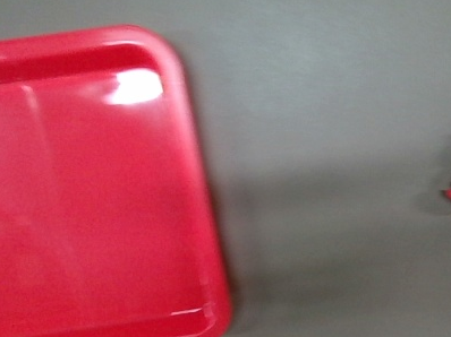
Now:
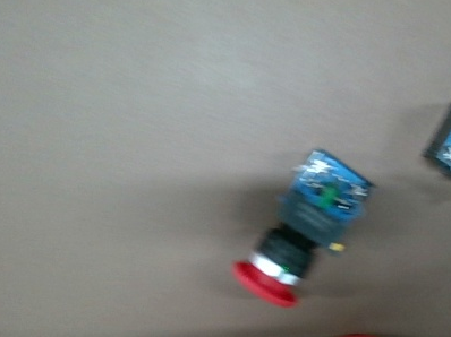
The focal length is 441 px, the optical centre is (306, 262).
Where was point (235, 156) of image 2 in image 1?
[438, 125]
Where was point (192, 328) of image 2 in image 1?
[413, 238]
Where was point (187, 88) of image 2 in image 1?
[410, 88]
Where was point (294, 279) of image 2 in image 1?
out of view
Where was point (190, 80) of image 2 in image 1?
[412, 83]
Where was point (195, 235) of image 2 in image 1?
[415, 178]
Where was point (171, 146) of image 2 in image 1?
[401, 124]
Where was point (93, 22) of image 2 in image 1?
[355, 57]
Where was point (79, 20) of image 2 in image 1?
[348, 57]
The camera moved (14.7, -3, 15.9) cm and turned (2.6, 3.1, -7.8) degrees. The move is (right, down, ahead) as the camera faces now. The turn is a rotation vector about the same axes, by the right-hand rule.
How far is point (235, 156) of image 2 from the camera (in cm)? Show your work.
Same point in image 1: (438, 125)
Lens distortion: small
With the camera's turn undone = (438, 125) rotated by (-2.6, -3.1, 7.8) degrees = (427, 165)
Shift in x = 427 - 235 = 192 px
Pixels from centre = 427 - 306 = 121 px
Depth = (focal length * move right - pixels from centre * move ahead) / shift = (441 * 14.7 - 121 * 15.9) / 192 = (6482.7 - 1923.9) / 192 = 4558.8 / 192 = 23.7 cm
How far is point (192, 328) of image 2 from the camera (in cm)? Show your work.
Same point in image 1: (413, 238)
Lens distortion: small
With the camera's turn undone = (413, 238) rotated by (-2.6, -3.1, 7.8) degrees = (389, 271)
Shift in x = 389 - 192 = 197 px
Pixels from centre = 389 - 306 = 83 px
Depth = (focal length * move right - pixels from centre * move ahead) / shift = (441 * 14.7 - 83 * 15.9) / 197 = (6482.7 - 1319.7) / 197 = 5163 / 197 = 26.2 cm
